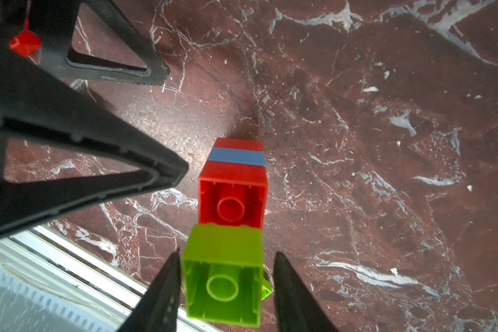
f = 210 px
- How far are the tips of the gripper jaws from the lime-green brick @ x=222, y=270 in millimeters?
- 11 mm
